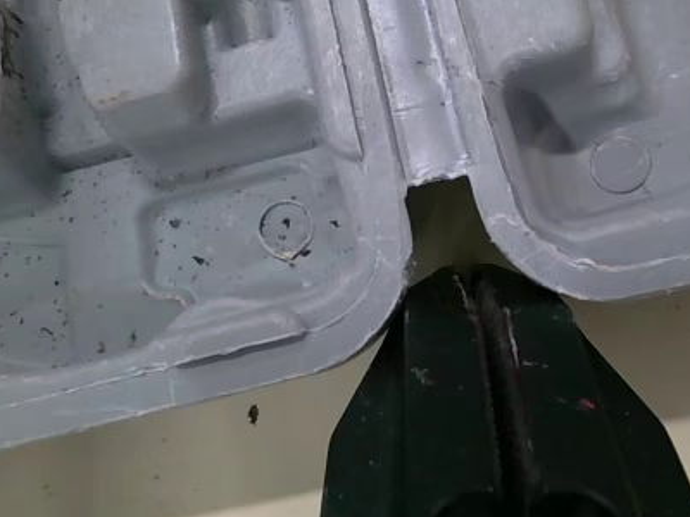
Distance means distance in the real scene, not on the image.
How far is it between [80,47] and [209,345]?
0.166 ft

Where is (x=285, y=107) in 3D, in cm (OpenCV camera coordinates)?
(-0.8, -2.1, 9.6)

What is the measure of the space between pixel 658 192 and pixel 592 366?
31mm

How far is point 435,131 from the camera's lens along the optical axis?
0.083 meters

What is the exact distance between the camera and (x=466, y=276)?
9.0cm

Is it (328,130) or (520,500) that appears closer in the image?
(520,500)

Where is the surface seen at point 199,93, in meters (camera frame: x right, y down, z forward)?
(-0.021, -0.024, 0.098)

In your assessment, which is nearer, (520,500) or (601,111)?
(520,500)

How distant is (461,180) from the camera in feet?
0.282

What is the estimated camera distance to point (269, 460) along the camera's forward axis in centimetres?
10.0

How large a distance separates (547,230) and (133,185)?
0.063 metres

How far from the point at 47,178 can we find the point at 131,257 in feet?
0.060

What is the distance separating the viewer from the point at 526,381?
0.067 meters

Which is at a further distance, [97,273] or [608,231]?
[97,273]

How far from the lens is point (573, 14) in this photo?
0.089 m

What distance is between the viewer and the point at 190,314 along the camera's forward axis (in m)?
0.086

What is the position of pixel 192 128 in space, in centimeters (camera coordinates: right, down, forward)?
(-2.2, -1.9, 9.9)

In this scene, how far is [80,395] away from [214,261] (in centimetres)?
3.0

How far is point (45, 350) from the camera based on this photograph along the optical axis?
0.324 ft

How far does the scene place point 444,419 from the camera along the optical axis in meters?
0.064
